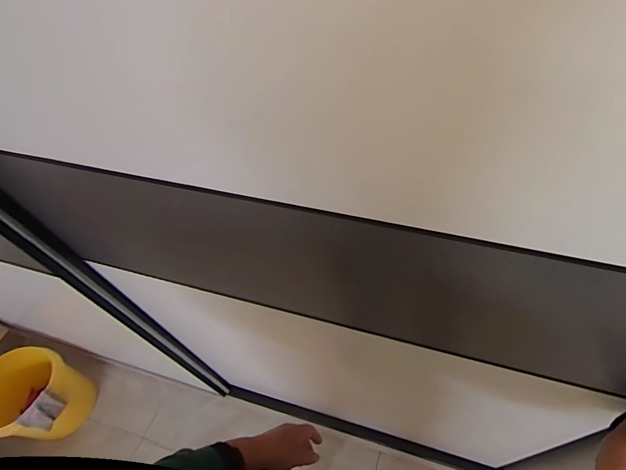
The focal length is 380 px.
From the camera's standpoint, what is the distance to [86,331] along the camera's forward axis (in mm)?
1279

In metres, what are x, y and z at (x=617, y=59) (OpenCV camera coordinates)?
(0.370, -0.212, 0.426)

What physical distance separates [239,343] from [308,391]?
0.271 m

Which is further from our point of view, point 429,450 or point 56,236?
point 429,450

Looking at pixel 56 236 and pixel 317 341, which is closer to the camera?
pixel 56 236

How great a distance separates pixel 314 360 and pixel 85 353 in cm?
77.1

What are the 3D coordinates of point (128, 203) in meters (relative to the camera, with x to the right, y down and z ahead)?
(-0.355, -0.060, 0.769)

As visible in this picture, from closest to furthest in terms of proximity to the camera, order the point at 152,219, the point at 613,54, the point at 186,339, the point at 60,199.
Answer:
the point at 613,54, the point at 60,199, the point at 152,219, the point at 186,339

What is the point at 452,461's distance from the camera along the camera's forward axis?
3.454 feet

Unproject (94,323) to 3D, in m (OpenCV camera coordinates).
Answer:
(-0.699, 0.286, 1.289)

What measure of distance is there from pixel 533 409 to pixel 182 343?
92.4 cm

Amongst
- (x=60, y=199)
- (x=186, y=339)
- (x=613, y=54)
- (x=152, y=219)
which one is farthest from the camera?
(x=186, y=339)

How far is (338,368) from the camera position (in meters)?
1.138

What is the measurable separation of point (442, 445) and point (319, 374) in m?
0.408

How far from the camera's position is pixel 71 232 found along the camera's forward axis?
739mm

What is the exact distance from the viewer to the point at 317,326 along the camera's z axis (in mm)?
1117

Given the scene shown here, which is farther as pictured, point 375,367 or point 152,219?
point 375,367

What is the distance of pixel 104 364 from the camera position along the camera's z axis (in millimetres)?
1333

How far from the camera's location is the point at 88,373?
131.9cm

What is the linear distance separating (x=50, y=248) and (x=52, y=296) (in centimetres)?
56.8

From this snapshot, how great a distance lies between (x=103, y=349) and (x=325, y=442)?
78.8 cm

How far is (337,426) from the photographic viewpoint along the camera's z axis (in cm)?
116.7

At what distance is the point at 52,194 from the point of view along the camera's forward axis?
2.228 feet
